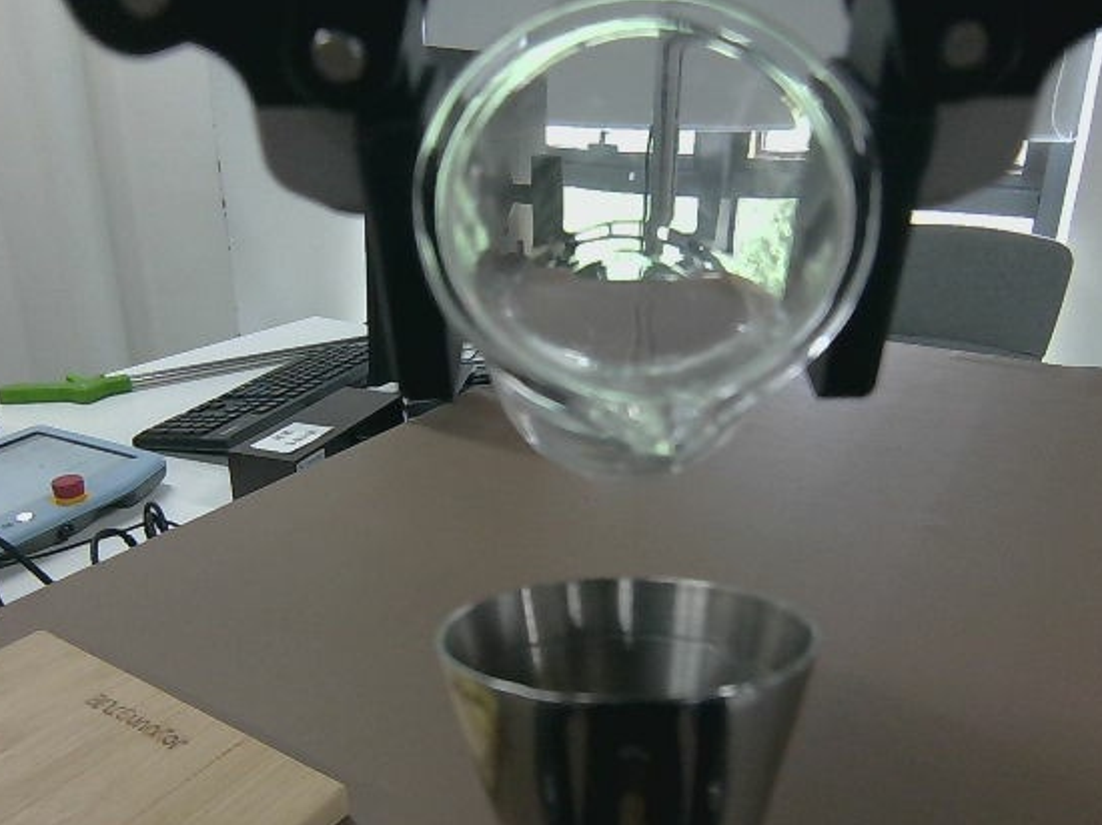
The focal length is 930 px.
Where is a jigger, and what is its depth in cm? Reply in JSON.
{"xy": [626, 705], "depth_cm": 9.7}
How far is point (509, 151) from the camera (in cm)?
10.1
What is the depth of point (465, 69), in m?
0.100
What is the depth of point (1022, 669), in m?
0.538
